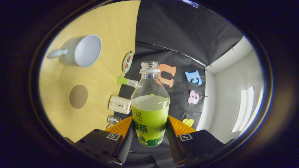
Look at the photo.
What's the as-the-crow-flies distance from the green label @ (150, 109) to point (153, 39), in cm? Round it. Don't use digits.
One hundred seven centimetres
Quick one: depth of the green label @ (150, 109), in cm? Round it. Don't use digits.
Ten centimetres
Which sits closer to the camera, point (160, 92) or point (185, 44), in this frame?
Point (160, 92)
Estimate the distance between the camera and point (153, 39). Report lengths in cm. Round it. Don't use digits.
Eighty-five centimetres
Could you estimate how far point (199, 37) is from the camera, in cm? Round it. Don't use digits.
Sixty-seven centimetres
In this picture, how far from the camera is point (161, 53), in cm? Round it. Don't use digits.
Ninety-five centimetres
